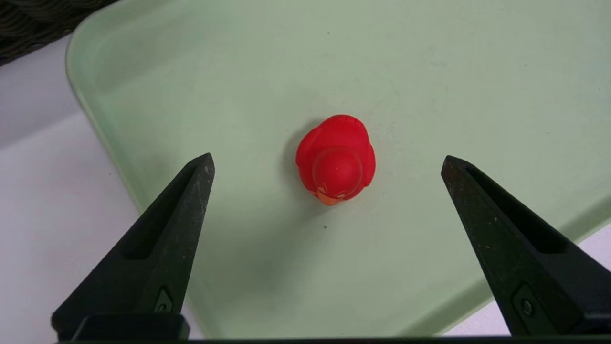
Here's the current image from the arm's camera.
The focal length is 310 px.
Pushing the dark brown basket near (36, 20) leftward: does that bring it nearer the image centre?
[A] no [B] yes
=> A
Which half of the photo, left or right, would you crop off to get rid of the part of the dark brown basket near (36, 20)?
[A] left [B] right
=> A
